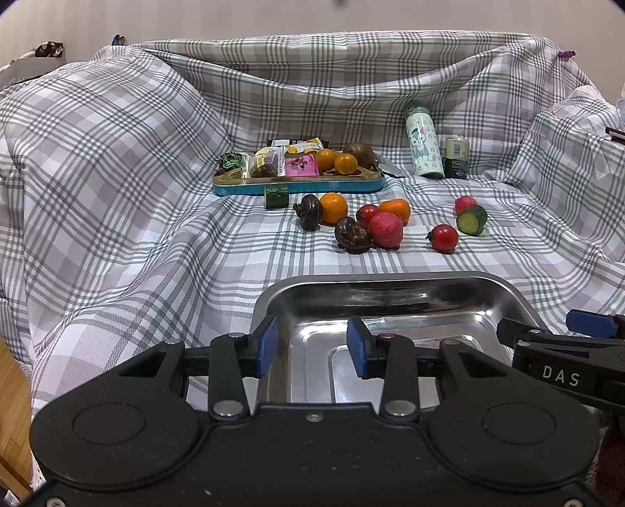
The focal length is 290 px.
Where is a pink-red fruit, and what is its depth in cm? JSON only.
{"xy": [384, 230], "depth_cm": 32.4}
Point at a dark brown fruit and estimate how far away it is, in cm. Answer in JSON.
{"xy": [352, 235], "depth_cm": 32.3}
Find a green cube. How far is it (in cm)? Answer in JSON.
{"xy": [277, 196], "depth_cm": 42.8}
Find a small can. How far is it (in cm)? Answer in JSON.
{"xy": [457, 157], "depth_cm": 56.2}
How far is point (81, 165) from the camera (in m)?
0.289
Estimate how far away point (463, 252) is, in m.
0.330
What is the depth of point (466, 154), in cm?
55.7
